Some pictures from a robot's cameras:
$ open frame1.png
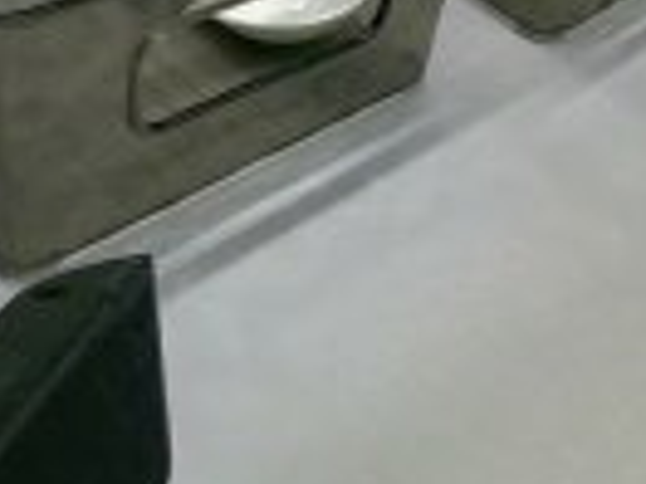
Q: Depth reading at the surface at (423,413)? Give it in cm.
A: 25.2cm
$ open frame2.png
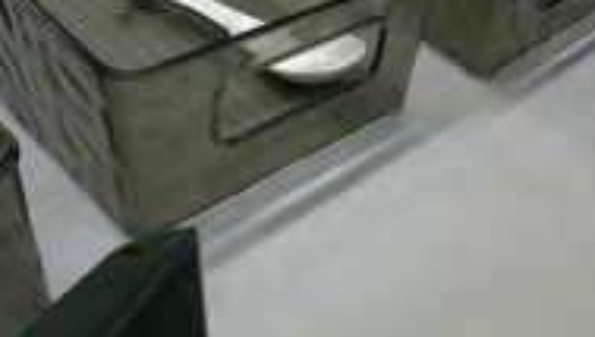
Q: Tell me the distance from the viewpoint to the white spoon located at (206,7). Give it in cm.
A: 35.1cm
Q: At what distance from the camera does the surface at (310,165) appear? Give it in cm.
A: 30.0cm
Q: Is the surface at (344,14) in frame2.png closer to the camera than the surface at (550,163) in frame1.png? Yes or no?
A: yes
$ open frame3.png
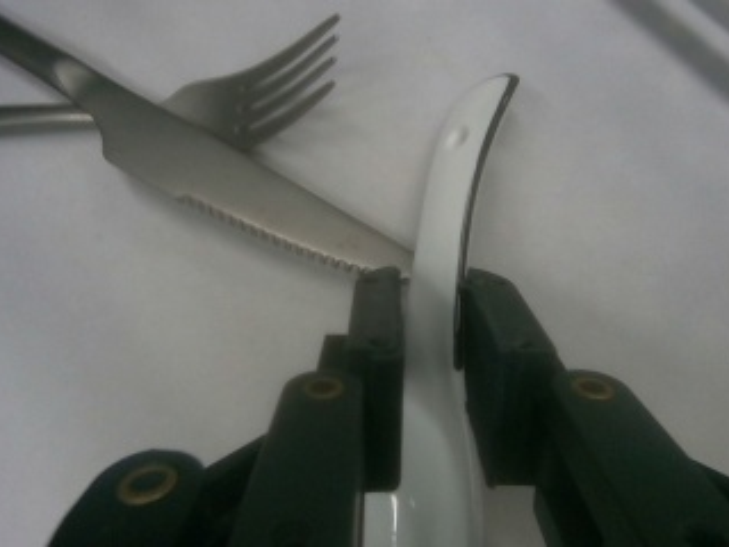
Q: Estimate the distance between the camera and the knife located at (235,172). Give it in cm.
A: 12.5cm
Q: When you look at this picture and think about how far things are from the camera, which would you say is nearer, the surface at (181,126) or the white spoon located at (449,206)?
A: the white spoon located at (449,206)
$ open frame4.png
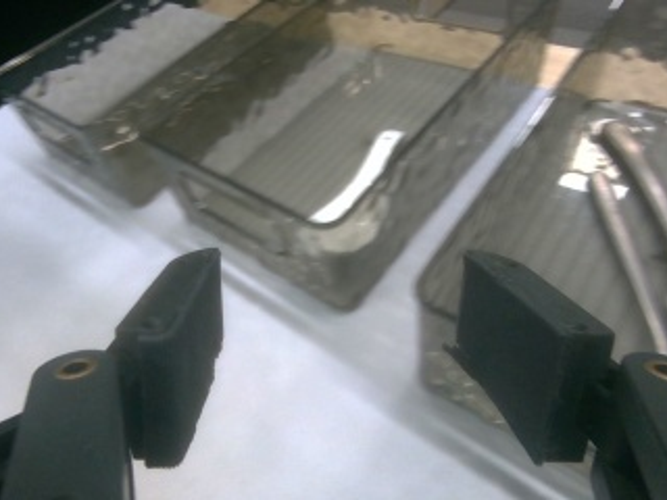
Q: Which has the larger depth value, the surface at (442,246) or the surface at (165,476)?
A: the surface at (165,476)
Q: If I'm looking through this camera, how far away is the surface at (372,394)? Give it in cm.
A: 22.7cm
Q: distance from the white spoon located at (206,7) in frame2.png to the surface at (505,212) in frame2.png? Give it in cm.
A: 17.6cm
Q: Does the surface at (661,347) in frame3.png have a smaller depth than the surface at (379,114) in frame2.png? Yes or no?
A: yes
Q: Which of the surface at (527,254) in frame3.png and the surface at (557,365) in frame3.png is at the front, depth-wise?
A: the surface at (557,365) in frame3.png
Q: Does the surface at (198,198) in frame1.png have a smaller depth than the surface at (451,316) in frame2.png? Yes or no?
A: no
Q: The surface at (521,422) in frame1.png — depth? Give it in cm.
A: 25.4cm
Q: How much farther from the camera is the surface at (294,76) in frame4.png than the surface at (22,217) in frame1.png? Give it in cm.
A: 10.6cm
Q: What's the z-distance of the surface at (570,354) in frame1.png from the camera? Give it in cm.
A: 27.0cm
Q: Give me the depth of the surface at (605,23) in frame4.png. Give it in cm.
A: 27.3cm
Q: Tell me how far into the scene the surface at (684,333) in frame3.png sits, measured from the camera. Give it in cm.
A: 10.3cm
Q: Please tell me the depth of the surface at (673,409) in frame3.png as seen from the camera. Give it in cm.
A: 10.1cm
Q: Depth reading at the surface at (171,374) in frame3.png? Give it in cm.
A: 12.6cm
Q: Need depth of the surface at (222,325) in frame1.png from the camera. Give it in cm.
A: 26.4cm
